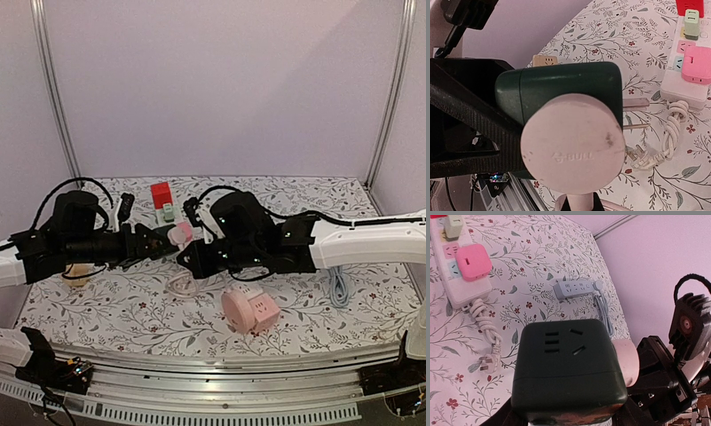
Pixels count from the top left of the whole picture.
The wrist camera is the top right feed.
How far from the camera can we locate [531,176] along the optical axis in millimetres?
81

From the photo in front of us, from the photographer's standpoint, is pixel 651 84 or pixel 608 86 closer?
pixel 608 86

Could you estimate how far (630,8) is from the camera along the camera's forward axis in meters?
0.423

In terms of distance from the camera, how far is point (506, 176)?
14.04 inches

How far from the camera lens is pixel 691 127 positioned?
0.226 m

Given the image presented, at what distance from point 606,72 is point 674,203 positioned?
23.9 cm

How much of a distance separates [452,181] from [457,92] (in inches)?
24.78

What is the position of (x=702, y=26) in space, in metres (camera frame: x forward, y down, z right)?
(0.252, -0.159, 0.258)

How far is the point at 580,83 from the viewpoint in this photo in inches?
2.49

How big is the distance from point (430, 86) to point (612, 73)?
0.078 metres

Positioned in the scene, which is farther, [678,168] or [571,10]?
[571,10]

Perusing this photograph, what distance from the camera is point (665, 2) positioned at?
36.8 centimetres

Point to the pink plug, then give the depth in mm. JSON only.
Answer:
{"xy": [572, 143], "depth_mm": 53}

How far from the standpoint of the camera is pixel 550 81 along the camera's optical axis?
67 millimetres

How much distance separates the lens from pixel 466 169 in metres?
0.073

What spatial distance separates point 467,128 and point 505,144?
0.077 metres

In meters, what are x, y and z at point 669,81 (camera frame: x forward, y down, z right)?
(0.247, -0.039, 0.158)

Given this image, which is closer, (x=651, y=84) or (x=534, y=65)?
(x=651, y=84)
